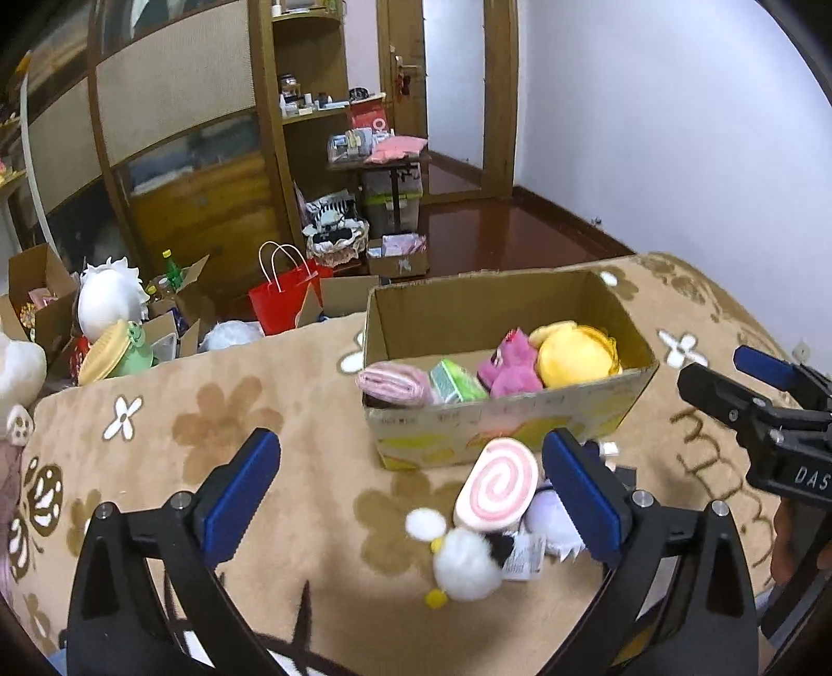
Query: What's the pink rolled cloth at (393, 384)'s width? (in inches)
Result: 1.1
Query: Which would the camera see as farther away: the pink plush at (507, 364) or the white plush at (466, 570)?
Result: pink plush
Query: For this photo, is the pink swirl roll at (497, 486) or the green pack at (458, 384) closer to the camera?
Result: pink swirl roll
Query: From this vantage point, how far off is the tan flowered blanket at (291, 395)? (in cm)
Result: 35.0
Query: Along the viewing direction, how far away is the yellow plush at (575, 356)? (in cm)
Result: 27.5
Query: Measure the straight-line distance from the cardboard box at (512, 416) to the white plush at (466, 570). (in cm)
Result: 12.0
